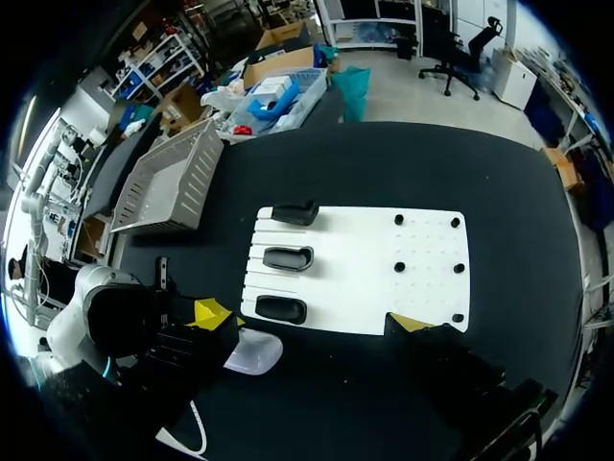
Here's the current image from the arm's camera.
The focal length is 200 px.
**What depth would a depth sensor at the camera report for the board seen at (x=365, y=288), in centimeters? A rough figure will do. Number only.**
23

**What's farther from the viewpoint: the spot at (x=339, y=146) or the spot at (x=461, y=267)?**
spot at (x=339, y=146)

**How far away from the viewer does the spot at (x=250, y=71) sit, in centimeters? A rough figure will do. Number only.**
68

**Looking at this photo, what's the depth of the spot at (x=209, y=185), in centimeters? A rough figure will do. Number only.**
37

